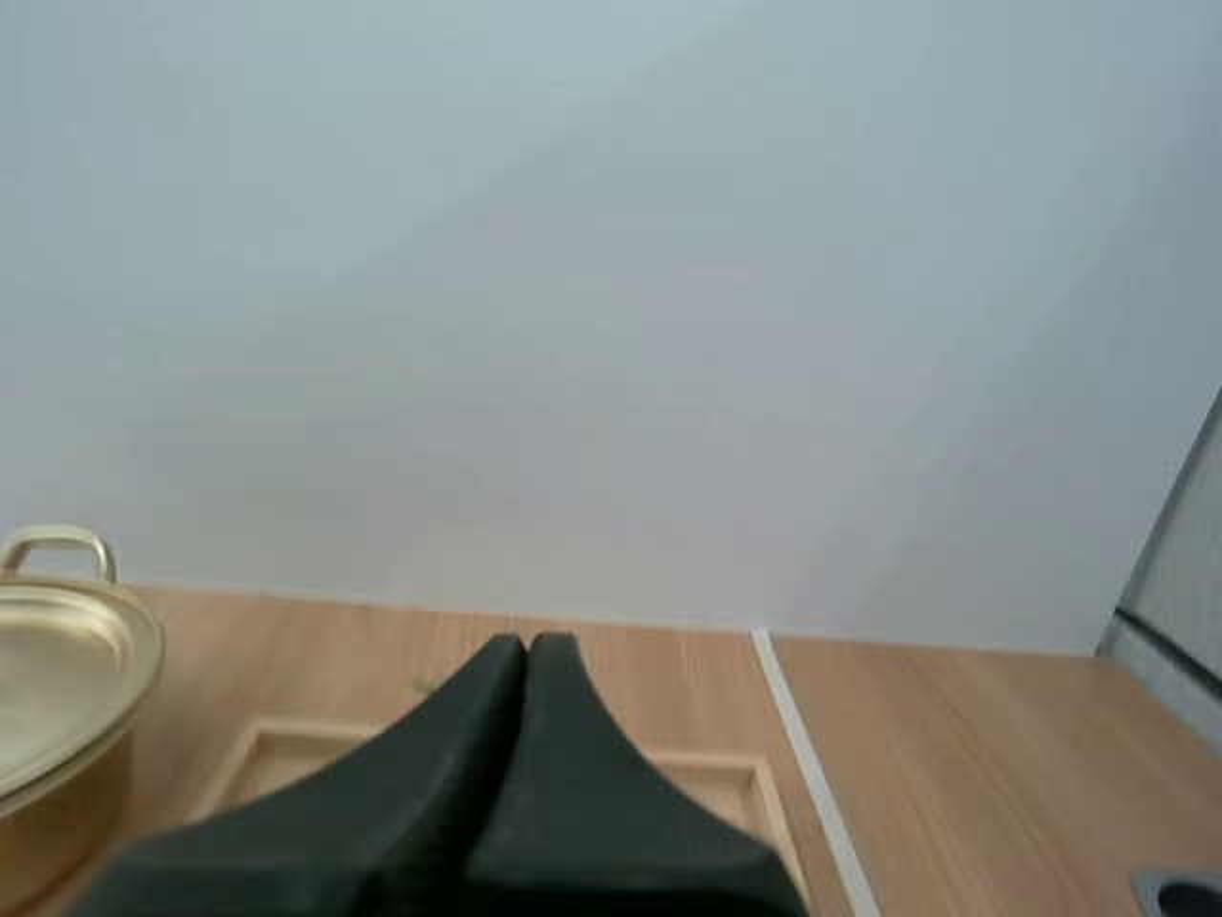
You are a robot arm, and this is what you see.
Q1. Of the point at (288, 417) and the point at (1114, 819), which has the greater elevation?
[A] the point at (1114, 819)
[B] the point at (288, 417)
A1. [B]

